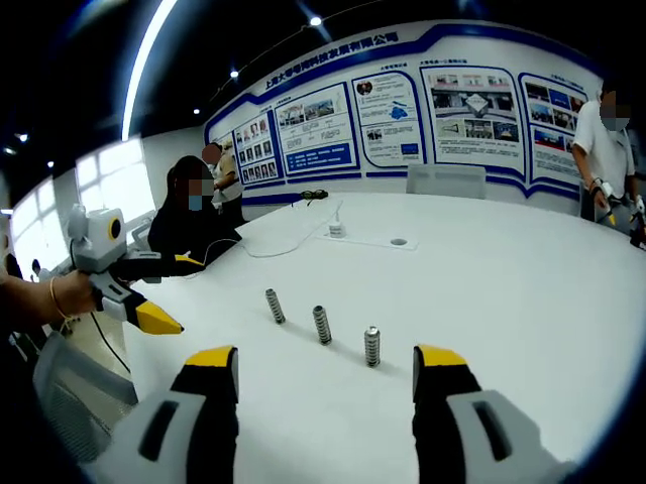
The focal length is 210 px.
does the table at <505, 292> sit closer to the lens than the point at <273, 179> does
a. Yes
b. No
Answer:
a
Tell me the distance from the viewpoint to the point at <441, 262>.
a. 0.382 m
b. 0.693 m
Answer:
a
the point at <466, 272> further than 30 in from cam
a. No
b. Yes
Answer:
a
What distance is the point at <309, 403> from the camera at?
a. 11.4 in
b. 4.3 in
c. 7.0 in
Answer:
c
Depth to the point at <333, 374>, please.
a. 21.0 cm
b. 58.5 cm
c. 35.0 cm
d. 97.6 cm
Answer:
a
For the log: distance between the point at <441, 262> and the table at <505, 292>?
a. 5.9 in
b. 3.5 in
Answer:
a
